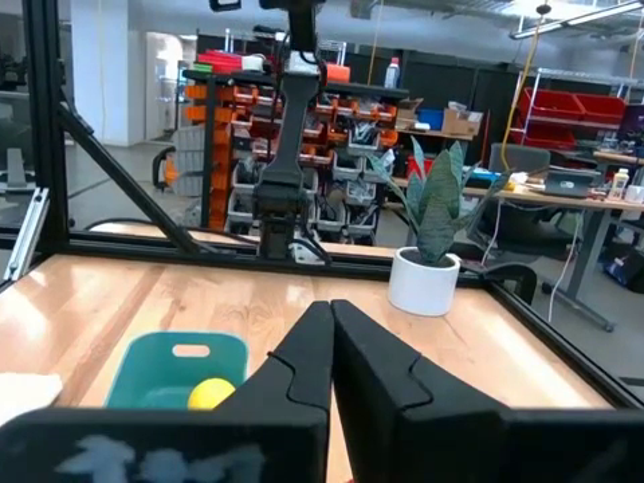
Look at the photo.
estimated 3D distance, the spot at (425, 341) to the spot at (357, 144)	1.76 metres
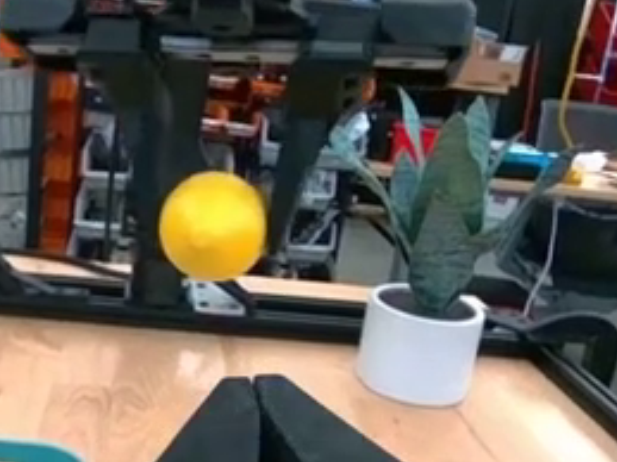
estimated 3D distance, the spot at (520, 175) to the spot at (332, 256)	0.64 metres
